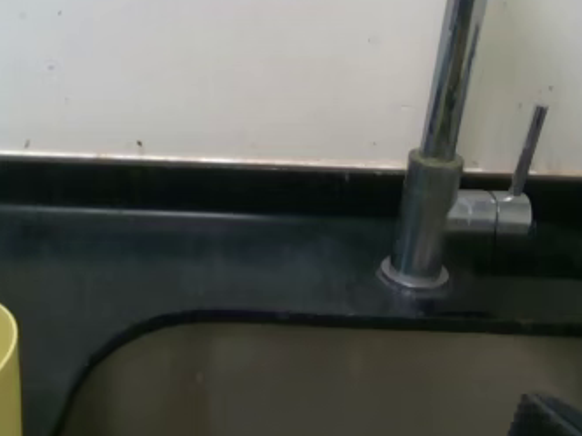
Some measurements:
Would the left arm have the shorter reach to the faucet, if arms stood at the photo's left and right edges?
=> no
Should the operator aim the camera further left or right to frame the faucet in the middle?
=> right
